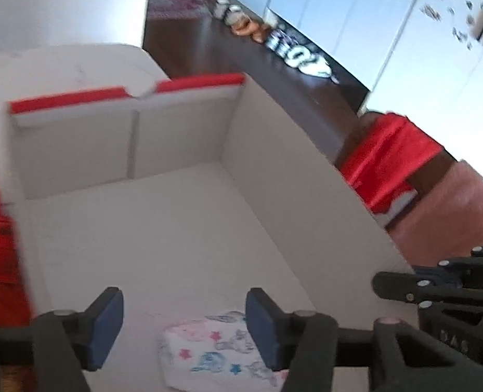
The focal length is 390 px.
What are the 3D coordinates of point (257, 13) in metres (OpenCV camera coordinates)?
(0.137, -1.263, 2.493)

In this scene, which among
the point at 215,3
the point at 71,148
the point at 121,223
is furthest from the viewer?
the point at 215,3

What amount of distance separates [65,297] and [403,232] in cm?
46.7

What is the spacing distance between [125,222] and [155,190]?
4.8cm

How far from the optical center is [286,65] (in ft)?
7.329

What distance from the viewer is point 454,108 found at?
152.5 centimetres

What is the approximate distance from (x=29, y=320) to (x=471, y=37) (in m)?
1.777

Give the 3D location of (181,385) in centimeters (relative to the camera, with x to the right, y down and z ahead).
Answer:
(-3.9, 13.2, 24.7)

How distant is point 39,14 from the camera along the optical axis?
3.279 feet

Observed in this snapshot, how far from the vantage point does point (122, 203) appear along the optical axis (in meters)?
0.338

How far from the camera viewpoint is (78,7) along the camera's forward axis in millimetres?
1060

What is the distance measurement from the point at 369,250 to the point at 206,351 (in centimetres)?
13.8

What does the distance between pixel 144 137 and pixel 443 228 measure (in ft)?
1.372

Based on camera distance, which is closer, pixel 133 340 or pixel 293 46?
pixel 133 340

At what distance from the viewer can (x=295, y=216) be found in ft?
1.063

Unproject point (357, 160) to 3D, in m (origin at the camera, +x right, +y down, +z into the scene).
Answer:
(0.179, -0.054, 0.575)

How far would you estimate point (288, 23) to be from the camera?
7.593 ft

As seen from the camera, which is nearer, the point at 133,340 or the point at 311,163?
the point at 133,340

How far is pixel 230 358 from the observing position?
269 mm

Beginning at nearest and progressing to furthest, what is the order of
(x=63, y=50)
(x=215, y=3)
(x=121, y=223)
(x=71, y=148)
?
(x=71, y=148), (x=121, y=223), (x=63, y=50), (x=215, y=3)

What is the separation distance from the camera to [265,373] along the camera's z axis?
26.7 cm

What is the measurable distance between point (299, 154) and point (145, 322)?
0.176m

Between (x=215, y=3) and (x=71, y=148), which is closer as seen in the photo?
(x=71, y=148)
